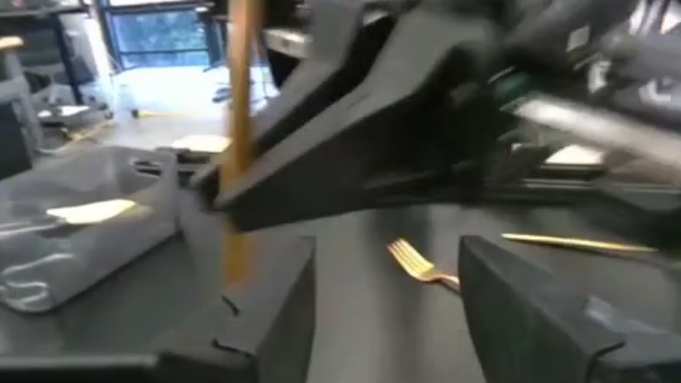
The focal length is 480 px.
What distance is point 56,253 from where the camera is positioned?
1.358ft

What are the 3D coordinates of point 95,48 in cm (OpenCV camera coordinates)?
(-235.8, -137.9, 454.8)

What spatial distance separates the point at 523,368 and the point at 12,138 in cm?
370.4

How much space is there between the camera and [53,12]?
12.164 ft

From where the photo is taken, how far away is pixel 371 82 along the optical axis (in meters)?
0.131

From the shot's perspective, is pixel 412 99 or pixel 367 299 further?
pixel 367 299

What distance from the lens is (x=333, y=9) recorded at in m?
0.157

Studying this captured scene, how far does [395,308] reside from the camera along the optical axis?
0.386 m

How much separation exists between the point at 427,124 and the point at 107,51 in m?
5.228

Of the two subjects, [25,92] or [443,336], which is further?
[25,92]

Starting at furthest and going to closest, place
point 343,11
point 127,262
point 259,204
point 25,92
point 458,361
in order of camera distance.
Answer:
point 25,92 → point 127,262 → point 458,361 → point 343,11 → point 259,204

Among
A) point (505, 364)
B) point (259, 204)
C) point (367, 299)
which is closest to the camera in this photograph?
point (505, 364)

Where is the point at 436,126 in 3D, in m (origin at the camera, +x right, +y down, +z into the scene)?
(0.028, -0.019, 0.138)

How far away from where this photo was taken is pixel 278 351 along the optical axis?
2.72 inches

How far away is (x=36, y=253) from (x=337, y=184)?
0.375m

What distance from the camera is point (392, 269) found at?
433 millimetres

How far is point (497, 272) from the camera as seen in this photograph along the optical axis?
85 millimetres

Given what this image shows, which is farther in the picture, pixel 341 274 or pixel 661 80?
pixel 341 274

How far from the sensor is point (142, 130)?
3778 mm

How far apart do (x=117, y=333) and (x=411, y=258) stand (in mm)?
256

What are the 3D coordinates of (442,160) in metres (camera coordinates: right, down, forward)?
(0.031, -0.009, 0.143)

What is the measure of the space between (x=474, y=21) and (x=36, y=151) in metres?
3.893

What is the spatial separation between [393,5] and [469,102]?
4.4 cm
